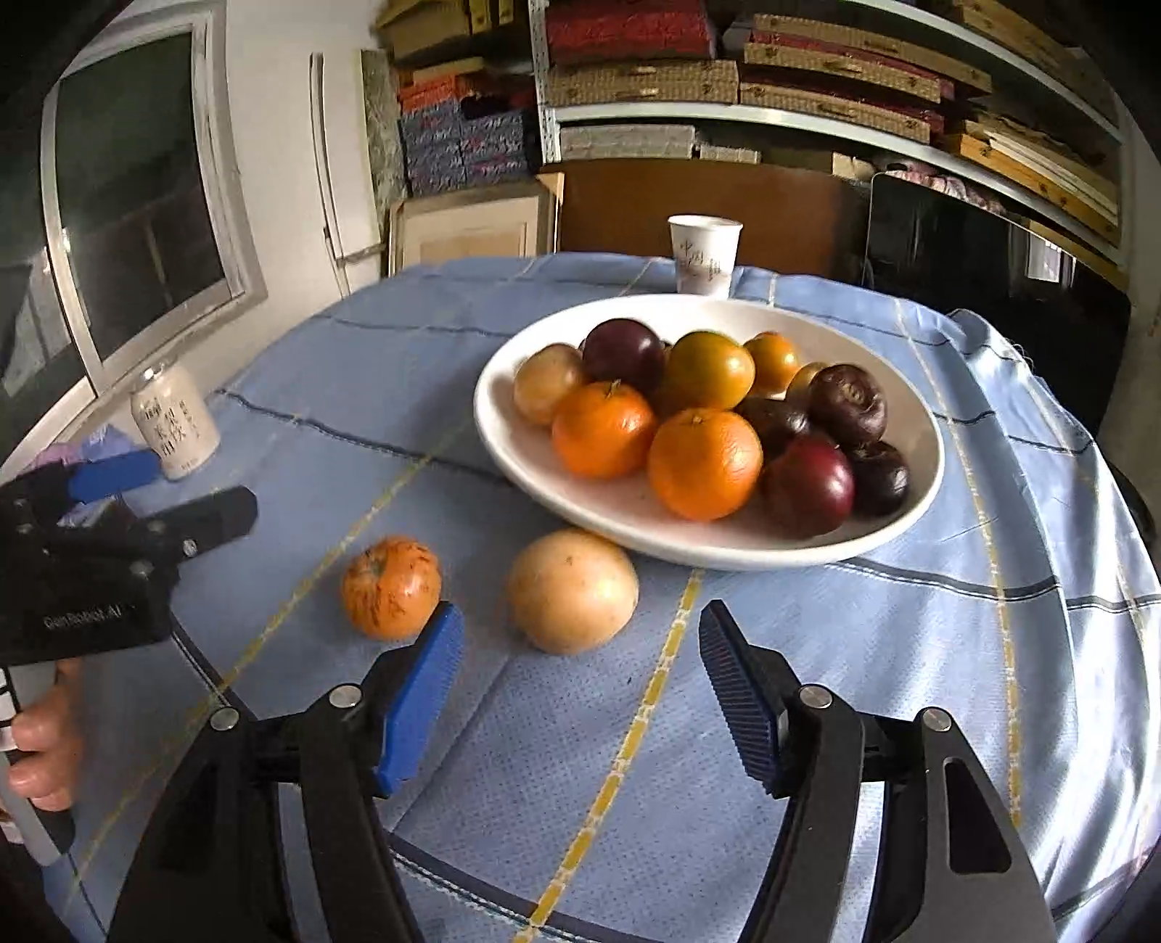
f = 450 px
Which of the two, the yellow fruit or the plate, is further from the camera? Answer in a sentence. In terms of distance to the camera, between the yellow fruit and the plate the larger belongs to the plate.
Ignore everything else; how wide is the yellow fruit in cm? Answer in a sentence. In reality, the yellow fruit is 4.4 cm wide.
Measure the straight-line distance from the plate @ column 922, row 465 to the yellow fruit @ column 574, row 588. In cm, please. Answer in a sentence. Taking depth into account, the plate and the yellow fruit are 17.7 cm apart.
